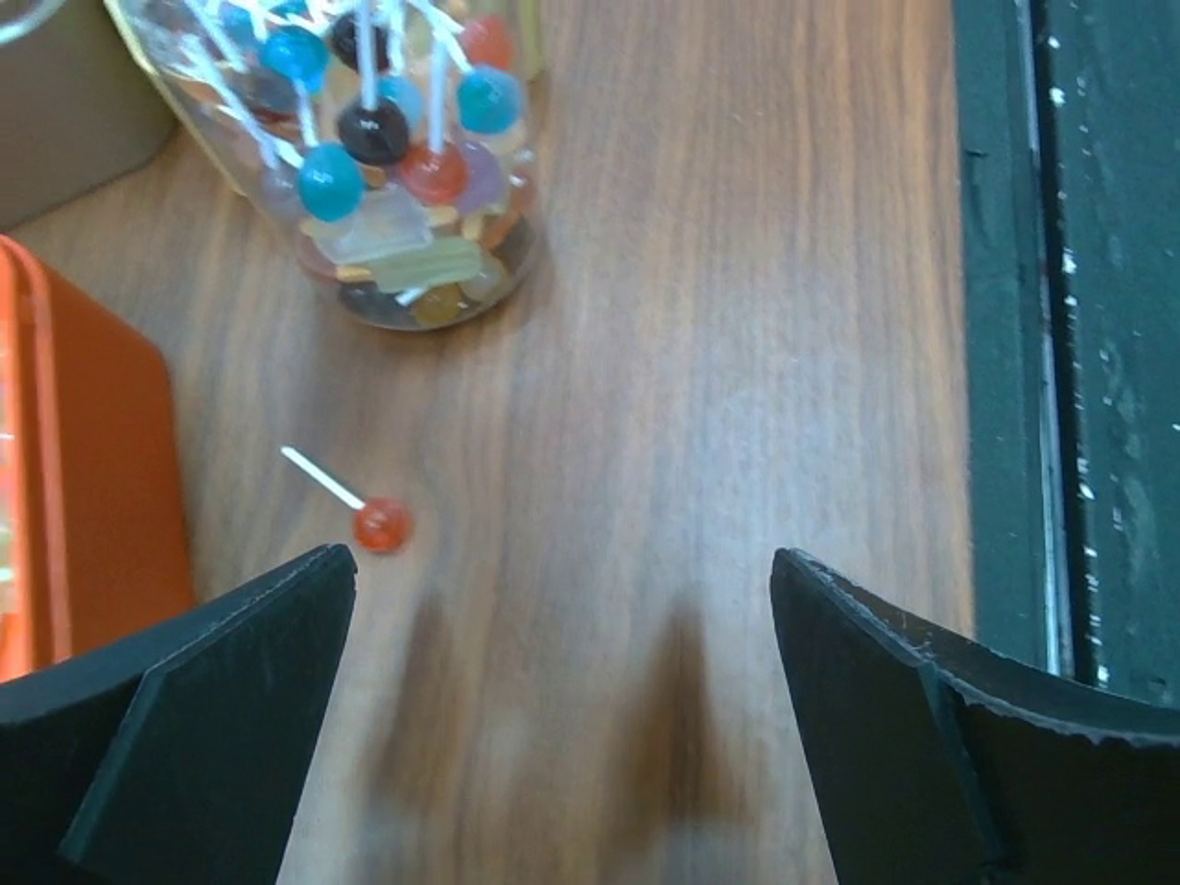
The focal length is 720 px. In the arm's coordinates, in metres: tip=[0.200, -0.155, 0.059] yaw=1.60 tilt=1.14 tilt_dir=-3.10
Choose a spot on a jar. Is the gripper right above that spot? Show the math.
Jar: at (365, 120)
Going straight down, the gripper lands at: (574, 592)
Error right in the image ≈ -0.040 m
Error up in the image ≈ 0.089 m
Image right, in the arm's axes = (cos(yaw), sin(yaw)) = (cos(1.60), sin(1.60)) = (-0.029, 1.000)
Image up, in the arm's axes = (-sin(yaw), cos(yaw)) = (-1.000, -0.029)
Move = error right · image right + error up · image up = -0.040 · (-0.029, 1.000) + 0.089 · (-1.000, -0.029) = (-0.088, -0.043) m
Goal = tip + move = (0.200, -0.155) + (-0.088, -0.043) = (0.112, -0.198) m
Length of the move = √((-0.088)² + (-0.043)²) = 0.098 m
Lined up (within 0.02 m)? 0.098 ≥ 0.02, so no
